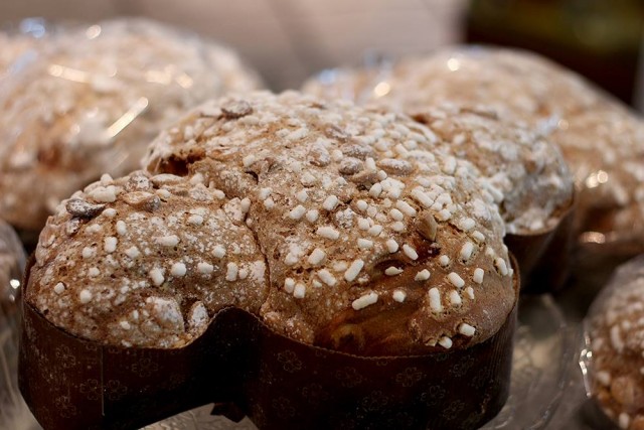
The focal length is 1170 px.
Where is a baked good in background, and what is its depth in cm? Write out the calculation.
Pixel: (525, 104)
Edge pixels: (326, 74), (640, 170)
Apparent size = sqrt((640 - 326)**2 + (170 - 74)**2) = 328 px
Actual size ~ 19.0 cm
Distance = focal length * actual size / apparent size = 1170 * 19.0 / 328 = 67.8 cm
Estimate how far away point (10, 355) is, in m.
0.55
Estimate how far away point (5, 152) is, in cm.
63.0
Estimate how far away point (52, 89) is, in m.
0.65
